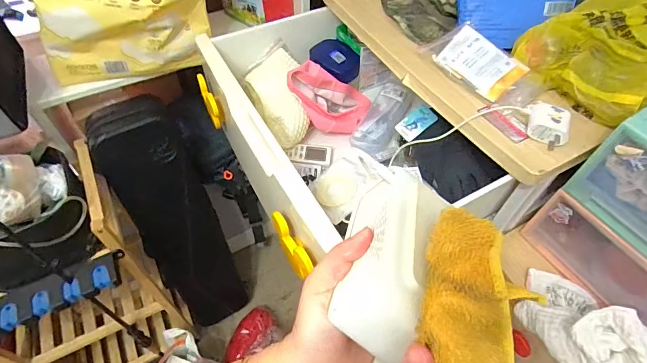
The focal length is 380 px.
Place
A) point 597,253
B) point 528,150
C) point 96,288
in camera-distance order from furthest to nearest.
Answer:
1. point 96,288
2. point 597,253
3. point 528,150

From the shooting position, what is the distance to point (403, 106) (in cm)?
76.3

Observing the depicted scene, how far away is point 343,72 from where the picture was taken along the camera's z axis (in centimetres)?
76.3

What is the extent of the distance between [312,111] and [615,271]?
53.8 cm

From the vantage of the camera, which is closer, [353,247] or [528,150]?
[353,247]

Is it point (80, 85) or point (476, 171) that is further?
point (80, 85)

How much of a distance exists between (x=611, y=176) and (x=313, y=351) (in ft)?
1.461

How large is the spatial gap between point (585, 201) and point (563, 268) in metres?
0.139

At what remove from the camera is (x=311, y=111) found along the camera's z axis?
0.709 meters

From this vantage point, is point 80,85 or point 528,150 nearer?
point 528,150

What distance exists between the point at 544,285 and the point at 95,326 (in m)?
1.039

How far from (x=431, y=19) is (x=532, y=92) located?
226mm

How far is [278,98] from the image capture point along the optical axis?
70.1 centimetres

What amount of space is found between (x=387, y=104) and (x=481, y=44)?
0.227 metres

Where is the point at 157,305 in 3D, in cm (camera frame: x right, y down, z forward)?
(-43.6, 32.7, 99.0)

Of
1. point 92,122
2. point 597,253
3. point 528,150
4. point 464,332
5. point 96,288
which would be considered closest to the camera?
point 464,332

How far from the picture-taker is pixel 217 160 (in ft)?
3.358

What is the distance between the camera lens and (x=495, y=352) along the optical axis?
0.641 feet

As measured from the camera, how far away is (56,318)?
946mm

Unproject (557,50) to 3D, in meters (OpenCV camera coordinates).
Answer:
(0.334, -0.187, 0.538)

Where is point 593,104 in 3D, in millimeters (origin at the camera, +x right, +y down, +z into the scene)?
(362, -103, 506)

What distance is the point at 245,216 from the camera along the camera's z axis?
1306mm

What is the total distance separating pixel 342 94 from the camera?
74.8 centimetres
